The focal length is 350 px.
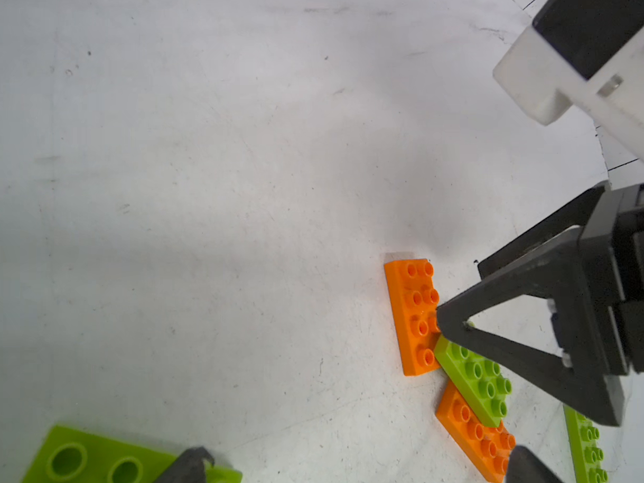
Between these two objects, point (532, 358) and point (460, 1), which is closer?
point (532, 358)

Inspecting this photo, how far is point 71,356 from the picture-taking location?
0.389 ft

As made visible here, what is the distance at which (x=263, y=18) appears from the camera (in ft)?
0.698

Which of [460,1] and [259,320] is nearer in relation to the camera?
[259,320]

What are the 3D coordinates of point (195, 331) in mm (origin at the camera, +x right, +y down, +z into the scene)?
(-50, 34, 143)

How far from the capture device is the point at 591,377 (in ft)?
0.410

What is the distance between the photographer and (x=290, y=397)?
159mm

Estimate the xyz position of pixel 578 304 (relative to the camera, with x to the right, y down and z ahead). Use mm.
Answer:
(92, 21, 123)

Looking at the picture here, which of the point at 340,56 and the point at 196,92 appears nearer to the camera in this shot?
the point at 196,92

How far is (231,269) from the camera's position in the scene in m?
0.159

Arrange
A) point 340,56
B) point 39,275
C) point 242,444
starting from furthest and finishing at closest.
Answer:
point 340,56, point 242,444, point 39,275

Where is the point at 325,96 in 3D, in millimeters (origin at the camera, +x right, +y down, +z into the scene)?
(3, -84, 227)

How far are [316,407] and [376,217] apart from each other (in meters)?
0.112

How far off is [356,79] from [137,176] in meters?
0.164

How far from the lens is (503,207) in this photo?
333 millimetres

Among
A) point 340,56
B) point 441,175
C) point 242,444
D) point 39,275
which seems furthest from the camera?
point 441,175

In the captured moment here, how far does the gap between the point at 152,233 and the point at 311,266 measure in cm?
7.6

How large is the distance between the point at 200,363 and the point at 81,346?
0.040 metres

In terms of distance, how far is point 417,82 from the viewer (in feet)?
0.977

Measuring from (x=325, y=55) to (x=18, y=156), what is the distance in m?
0.175

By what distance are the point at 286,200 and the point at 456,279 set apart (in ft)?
0.474

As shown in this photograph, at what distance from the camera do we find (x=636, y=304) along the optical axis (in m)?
0.114

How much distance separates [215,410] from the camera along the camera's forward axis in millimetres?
139
